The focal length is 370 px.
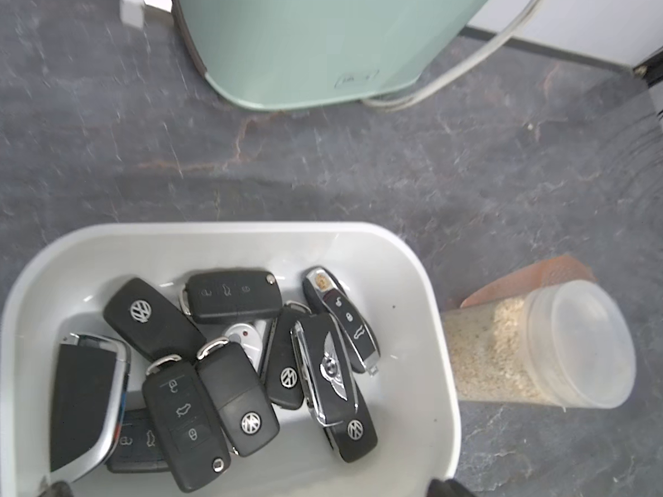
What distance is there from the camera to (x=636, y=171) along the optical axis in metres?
0.591

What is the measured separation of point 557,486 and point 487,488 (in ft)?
0.268

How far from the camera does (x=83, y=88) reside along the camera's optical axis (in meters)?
0.250

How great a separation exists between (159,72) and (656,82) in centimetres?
72.1

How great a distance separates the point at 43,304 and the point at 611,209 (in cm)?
60.2

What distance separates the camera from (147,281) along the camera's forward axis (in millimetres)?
230

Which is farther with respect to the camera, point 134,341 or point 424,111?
point 424,111

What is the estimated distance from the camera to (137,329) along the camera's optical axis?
0.678ft

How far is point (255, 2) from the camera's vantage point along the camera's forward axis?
0.226 meters

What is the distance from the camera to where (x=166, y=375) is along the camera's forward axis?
0.669 ft

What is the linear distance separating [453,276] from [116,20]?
0.349 meters

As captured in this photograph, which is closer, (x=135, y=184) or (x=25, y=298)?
(x=25, y=298)

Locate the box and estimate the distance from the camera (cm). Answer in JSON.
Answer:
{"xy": [230, 228], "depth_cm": 20.5}

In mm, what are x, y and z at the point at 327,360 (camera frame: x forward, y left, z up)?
(249, 4, -70)

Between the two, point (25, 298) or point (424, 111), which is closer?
point (25, 298)

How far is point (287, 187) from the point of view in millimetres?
311

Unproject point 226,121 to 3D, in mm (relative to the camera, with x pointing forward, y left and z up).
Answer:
(301, 87, 96)

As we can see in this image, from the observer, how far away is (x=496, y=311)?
0.258 m
